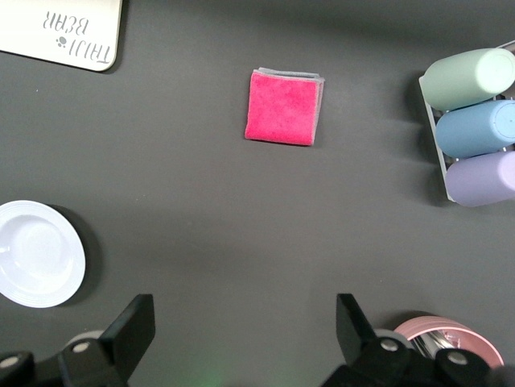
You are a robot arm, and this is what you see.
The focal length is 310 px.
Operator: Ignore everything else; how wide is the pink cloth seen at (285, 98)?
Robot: Around 118 millimeters
